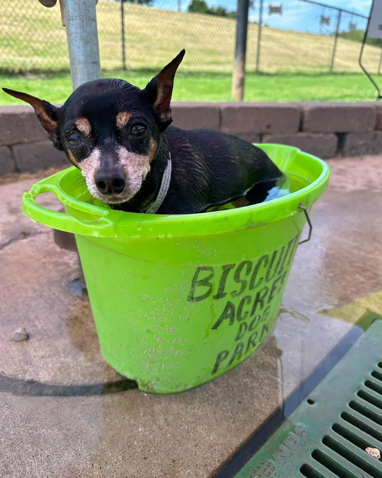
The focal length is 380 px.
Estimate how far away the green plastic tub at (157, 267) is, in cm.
39.9
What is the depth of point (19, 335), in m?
0.520
